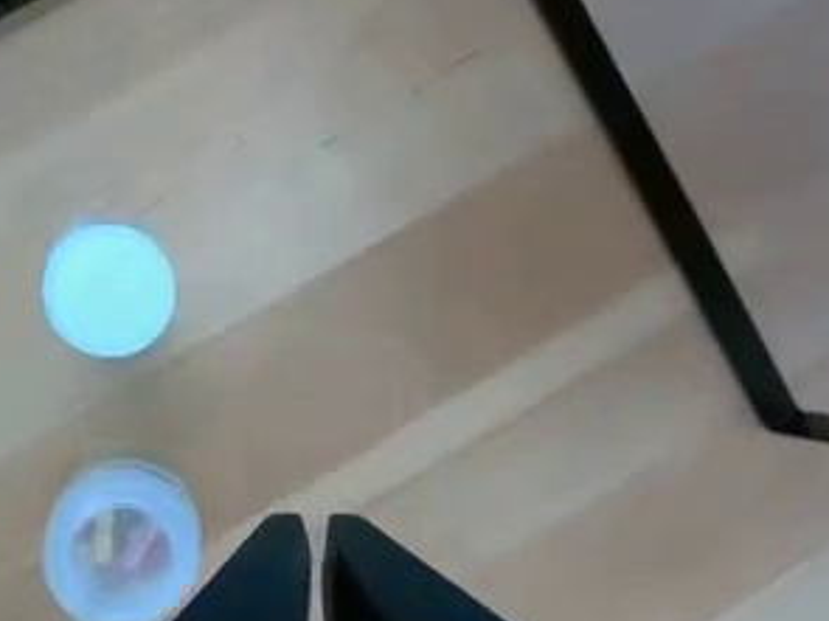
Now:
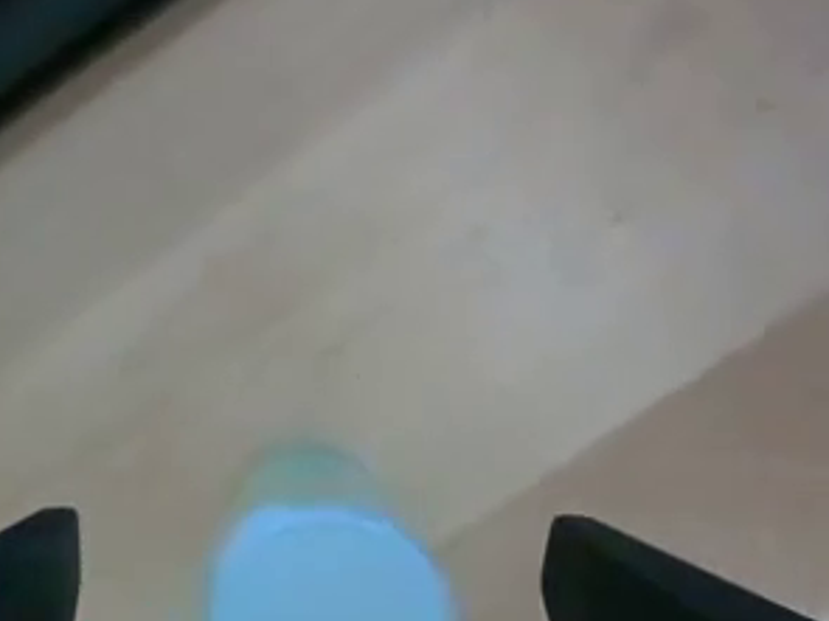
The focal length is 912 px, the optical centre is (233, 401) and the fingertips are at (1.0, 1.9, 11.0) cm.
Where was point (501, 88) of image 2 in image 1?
[264, 60]
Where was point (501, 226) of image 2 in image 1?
[257, 141]
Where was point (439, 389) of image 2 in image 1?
[215, 236]
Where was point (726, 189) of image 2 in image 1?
[389, 136]
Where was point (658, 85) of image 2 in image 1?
[354, 70]
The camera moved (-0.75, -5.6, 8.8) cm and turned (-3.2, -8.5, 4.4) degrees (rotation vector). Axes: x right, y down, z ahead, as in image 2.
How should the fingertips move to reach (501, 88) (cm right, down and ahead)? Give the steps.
Match in image 1: (264, 60)
Lens distortion: small
Corrected for the turn = (264, 60) rotated by (3.2, 8.5, -4.4) degrees = (374, -12)
Parallax in x = 374 − 501 = -127 px
Pixels from centre = 374 − 233 = 141 px
Depth = (focal length × move right − pixels from centre × move ahead) ÷ parallax = (912 × (-0.75) − 141 × 8.8) ÷ (-127) = (-684 − 1240.8) ÷ (-127) = -1924.8 ÷ (-127) = 15.2 cm
Right of the camera = (x − centre x) × depth ÷ focal length = (501 − 233) × 15.2 ÷ 912 = 4.5 cm
Down from the camera = (y − centre y) × depth ÷ focal length = (88 − 401) × 15.2 ÷ 912 = -5.2 cm
Offset = (right, down, depth) − fingertips = (4.5, -5.2, 15.2) − (1.0, 1.9, 11.0) = (3.5, -7.1, 4.2) cm
Between the fingers? no
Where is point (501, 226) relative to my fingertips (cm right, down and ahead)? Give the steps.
Match in image 1: (257, 141)
Lens distortion: small
Corrected for the turn = (257, 141) rotated by (3.2, 8.5, -4.4) degrees = (373, 75)
Parallax in y = 75 − 226 = -151 px
Pixels from centre = 75 − 401 = -326 px
Depth = (focal length × move down − pixels from centre × move ahead) ÷ parallax = (912 × (-5.6) − (-326) × 8.8) ÷ (-151) = (-5107.2 − (-2868.8)) ÷ (-151) = -2238.4 ÷ (-151) = 14.8 cm
Right of the camera = (x − centre x) × depth ÷ focal length = (501 − 233) × 14.8 ÷ 912 = 4.3 cm
Down from the camera = (y − centre y) × depth ÷ focal length = (226 − 401) × 14.8 ÷ 912 = -2.8 cm
Offset = (right, down, depth) − fingertips = (4.3, -2.8, 14.8) − (1.0, 1.9, 11.0) = (3.3, -4.7, 3.8) cm
Between the fingers? no
